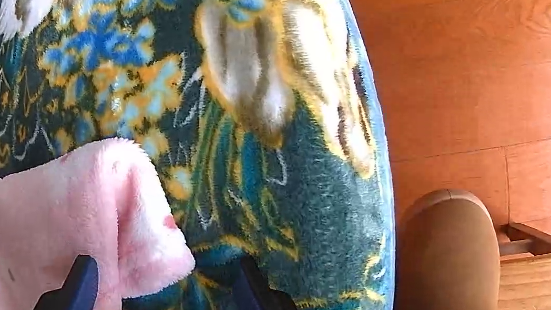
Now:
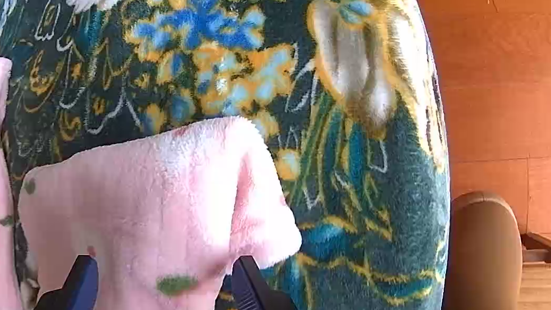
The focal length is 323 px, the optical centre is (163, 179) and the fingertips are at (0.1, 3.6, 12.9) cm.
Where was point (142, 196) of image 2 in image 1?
[35, 223]
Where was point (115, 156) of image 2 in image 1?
[18, 184]
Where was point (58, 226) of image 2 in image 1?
out of view
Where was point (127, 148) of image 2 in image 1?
[27, 175]
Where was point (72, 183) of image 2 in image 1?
out of view
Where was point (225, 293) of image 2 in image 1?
out of view
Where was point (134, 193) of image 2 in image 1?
[30, 221]
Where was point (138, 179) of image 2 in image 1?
[31, 207]
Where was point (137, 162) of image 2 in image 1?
[32, 190]
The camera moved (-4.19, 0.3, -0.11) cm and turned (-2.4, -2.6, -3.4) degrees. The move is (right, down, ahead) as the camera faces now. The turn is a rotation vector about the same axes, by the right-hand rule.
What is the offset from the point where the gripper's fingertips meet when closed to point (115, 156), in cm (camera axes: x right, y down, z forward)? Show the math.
Same point in image 1: (18, 184)
Lens distortion: too large to triangulate
Estimated depth ≈ 14.9 cm
Right of the camera = (x − centre x) × depth ÷ focal length = (115 − 163) × 14.9 ÷ 323 = -2.2 cm
Down from the camera = (y − centre y) × depth ÷ focal length = (156 − 179) × 14.9 ÷ 323 = -1.1 cm
Offset = (right, down, depth) − fingertips = (-2.2, -1.1, 14.9) − (0.1, 3.6, 12.9) = (-2.3, -4.7, 2.0) cm
If I closed now, would that point be between the fingertips? no
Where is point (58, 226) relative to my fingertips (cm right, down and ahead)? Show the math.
Same point in image 1: out of view, so can't triangulate
Estimated depth ≈ 18.5 cm
Right of the camera ≈ -6.3 cm
Down from the camera ≈ 2.8 cm
Offset = (right, down, depth) − fingertips = (-6.3, 2.8, 18.5) − (0.1, 3.6, 12.9) = (-6.4, -0.8, 5.6) cm
If I closed now, would that point be between the fingertips? no
